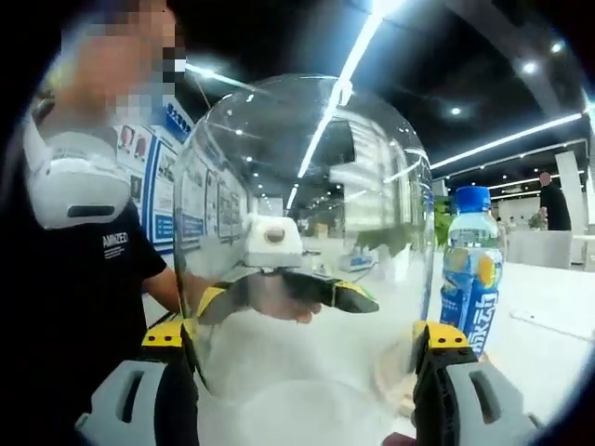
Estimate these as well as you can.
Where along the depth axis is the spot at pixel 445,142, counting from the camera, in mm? Around 2881mm
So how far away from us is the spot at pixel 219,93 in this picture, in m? Around 2.124m
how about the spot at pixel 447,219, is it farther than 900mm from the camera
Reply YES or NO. NO
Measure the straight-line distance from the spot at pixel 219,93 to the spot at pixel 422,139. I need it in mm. Around 3603mm
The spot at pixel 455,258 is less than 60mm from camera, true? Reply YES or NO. NO
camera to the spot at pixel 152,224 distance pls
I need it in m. Around 1.506m
